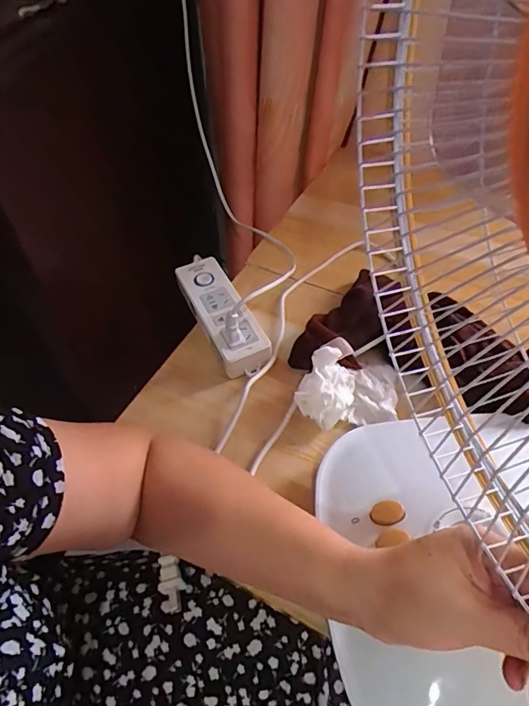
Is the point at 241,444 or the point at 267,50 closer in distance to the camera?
the point at 241,444

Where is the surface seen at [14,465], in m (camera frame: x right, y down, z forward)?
(-0.145, 0.065, 0.262)

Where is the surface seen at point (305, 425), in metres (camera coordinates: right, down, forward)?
(0.042, 0.073, 0.458)

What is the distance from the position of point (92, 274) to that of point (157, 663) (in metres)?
0.698

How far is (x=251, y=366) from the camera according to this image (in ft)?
1.614

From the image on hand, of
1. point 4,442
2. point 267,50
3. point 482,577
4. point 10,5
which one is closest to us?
point 482,577

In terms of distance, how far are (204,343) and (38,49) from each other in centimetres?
30.9

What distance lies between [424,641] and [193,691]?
219 mm

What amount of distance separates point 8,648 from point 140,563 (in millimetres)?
177

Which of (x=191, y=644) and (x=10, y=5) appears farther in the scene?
(x=10, y=5)

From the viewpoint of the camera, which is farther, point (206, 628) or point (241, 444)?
point (241, 444)

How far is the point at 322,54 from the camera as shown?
599 mm

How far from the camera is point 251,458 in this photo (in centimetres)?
44.3

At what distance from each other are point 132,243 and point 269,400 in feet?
1.717

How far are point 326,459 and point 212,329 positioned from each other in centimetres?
19.8

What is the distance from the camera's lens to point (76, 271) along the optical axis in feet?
2.814

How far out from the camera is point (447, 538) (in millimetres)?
249

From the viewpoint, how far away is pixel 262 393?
484 mm

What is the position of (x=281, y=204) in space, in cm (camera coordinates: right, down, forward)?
(2.9, -25.4, 78.1)

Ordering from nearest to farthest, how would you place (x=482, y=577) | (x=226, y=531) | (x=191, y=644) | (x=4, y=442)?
1. (x=482, y=577)
2. (x=4, y=442)
3. (x=226, y=531)
4. (x=191, y=644)

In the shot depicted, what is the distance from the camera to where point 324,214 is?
65.0cm

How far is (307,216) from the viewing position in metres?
0.663

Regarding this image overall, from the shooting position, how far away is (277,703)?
0.366 m
